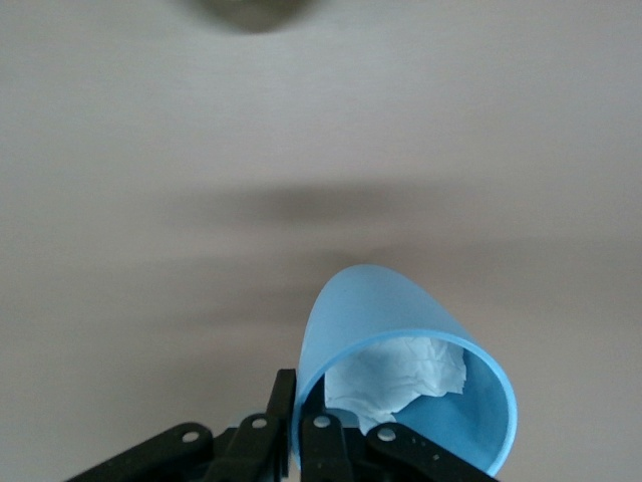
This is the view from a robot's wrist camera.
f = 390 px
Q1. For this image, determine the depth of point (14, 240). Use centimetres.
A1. I'd estimate 30.7 cm.

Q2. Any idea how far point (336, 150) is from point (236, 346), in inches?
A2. Best guess: 7.4 in.

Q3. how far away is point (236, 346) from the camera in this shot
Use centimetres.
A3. Maybe 34.1 cm.

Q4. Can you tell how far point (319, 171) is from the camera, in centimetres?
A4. 29.9 cm.

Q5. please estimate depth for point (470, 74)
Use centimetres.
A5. Close to 28.2 cm.

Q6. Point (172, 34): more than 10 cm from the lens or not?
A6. Yep.

